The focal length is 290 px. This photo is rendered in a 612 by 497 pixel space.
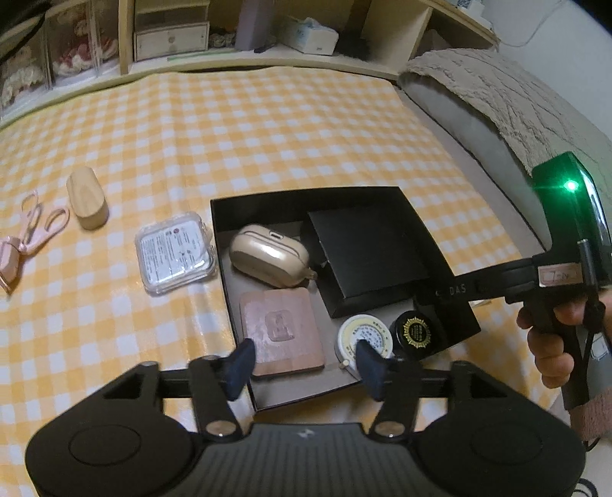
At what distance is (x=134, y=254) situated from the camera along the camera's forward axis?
252mm

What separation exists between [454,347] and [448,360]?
19 mm

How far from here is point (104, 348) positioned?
0.201 m

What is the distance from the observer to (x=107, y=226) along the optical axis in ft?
0.843

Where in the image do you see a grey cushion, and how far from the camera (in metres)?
(477,108), 0.457 metres

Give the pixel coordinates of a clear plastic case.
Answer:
(173, 251)

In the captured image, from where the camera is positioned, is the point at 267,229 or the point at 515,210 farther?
the point at 515,210

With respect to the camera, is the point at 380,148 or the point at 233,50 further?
the point at 233,50

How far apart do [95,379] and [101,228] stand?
6.41 inches

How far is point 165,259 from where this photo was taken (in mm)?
252

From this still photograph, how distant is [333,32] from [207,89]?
1.309 feet

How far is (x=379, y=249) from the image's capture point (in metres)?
0.264

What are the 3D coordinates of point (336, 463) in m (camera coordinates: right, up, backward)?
(0.007, -0.038, -0.050)

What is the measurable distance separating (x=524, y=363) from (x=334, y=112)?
19.80 inches

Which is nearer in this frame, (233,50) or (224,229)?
(224,229)

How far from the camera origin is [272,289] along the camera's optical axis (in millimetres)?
269

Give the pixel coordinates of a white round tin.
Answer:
(362, 336)

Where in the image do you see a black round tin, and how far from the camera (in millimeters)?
(414, 332), 256 millimeters

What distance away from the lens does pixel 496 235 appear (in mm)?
395

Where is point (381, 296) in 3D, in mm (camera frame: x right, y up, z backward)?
(71, -18, -259)

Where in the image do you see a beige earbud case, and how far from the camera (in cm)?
(269, 255), 24.7 cm

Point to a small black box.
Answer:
(367, 255)

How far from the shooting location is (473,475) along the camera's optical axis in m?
0.039
